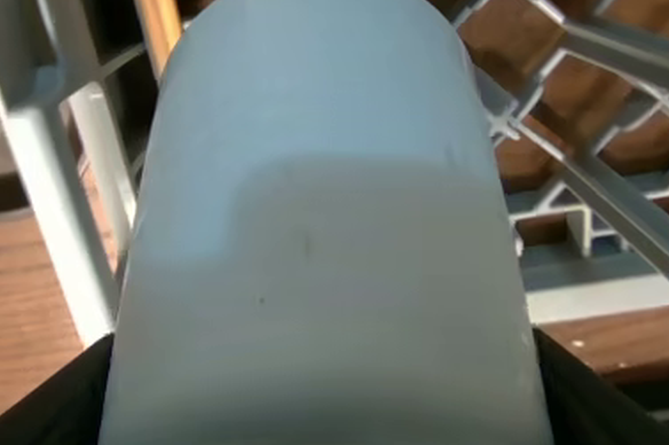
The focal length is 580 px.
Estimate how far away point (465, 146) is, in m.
0.088
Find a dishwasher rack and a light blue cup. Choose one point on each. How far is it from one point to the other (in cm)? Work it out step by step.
Dishwasher rack: pixel (45, 64), depth ≈ 14.1 cm
Light blue cup: pixel (318, 208), depth ≈ 7.4 cm
Gap in the image plane ≈ 7.2 cm
Depth gap = 14.1 - 7.4 = 6.7 cm
Total distance = sqrt(gap in the image plane^2 + depth gap^2) = sqrt(7.2^2 + 6.7^2) = 9.8 cm
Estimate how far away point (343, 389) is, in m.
0.062
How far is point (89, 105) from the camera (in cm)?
16.2
